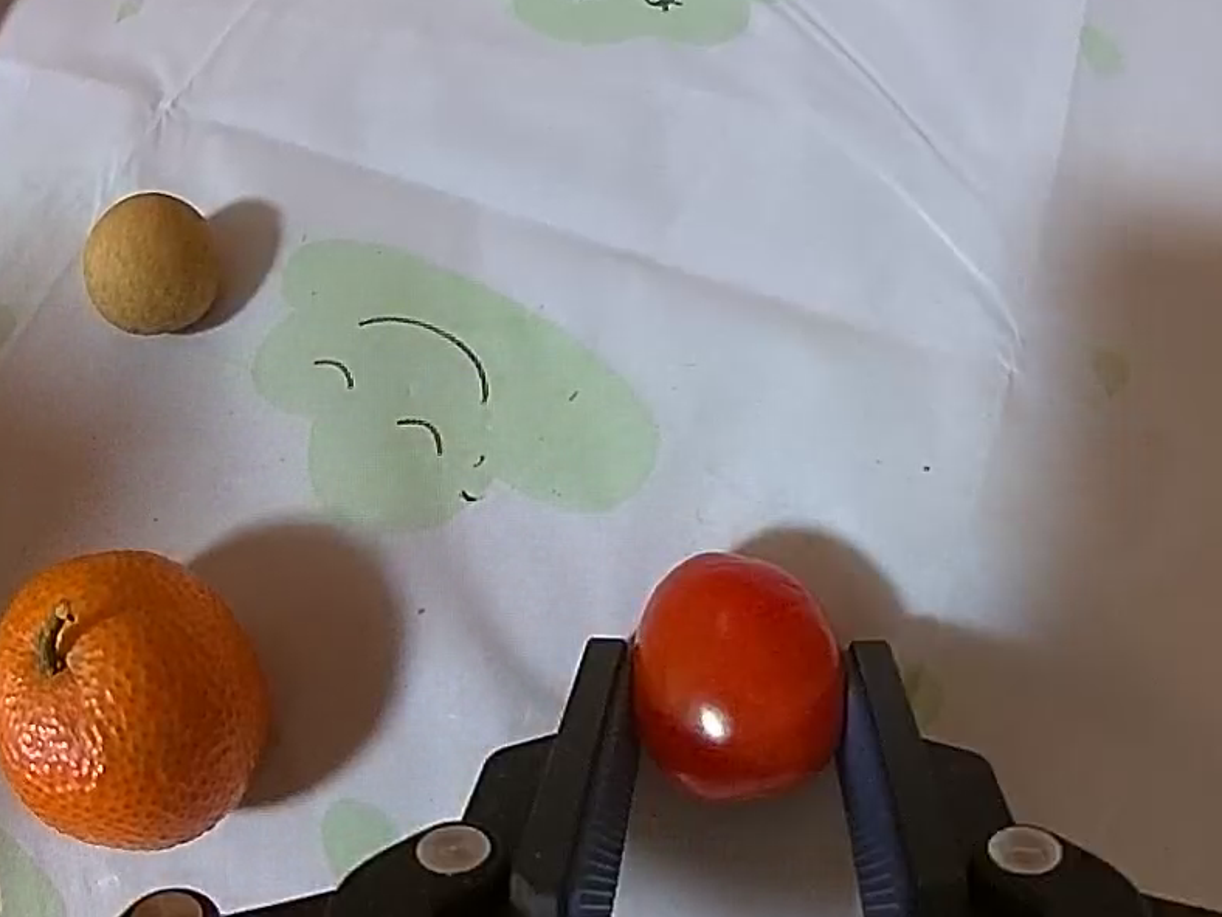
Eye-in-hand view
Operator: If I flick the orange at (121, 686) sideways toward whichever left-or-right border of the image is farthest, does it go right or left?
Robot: right
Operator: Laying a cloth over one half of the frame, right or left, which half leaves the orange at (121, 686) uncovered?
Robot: right
